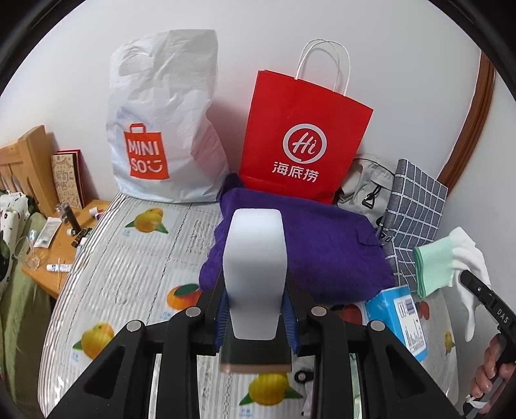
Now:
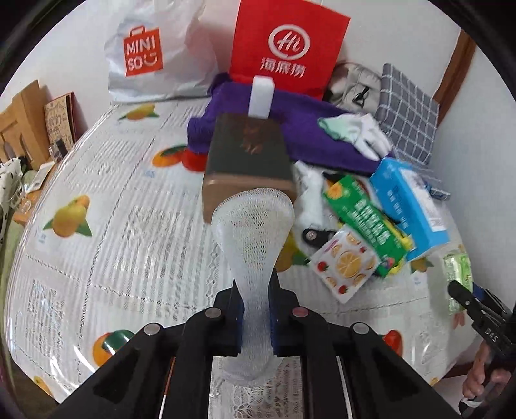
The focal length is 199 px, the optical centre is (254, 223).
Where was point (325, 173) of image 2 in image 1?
hidden
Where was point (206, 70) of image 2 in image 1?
[215, 176]
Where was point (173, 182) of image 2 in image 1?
hidden
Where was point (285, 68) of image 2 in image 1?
[298, 172]
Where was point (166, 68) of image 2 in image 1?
[172, 178]
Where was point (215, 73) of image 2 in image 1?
[225, 175]
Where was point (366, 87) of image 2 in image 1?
[378, 186]
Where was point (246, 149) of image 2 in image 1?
hidden
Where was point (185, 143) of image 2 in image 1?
[197, 284]
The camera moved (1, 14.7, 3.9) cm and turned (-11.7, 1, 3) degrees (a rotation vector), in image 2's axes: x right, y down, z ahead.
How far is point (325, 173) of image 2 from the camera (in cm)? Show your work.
Same point in image 1: hidden, so can't triangulate
Depth by eye: about 27.1 cm
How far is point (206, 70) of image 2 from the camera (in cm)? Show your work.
Same point in image 1: (215, 176)
Lens distortion: too large to triangulate
Depth by eye: about 30.4 cm
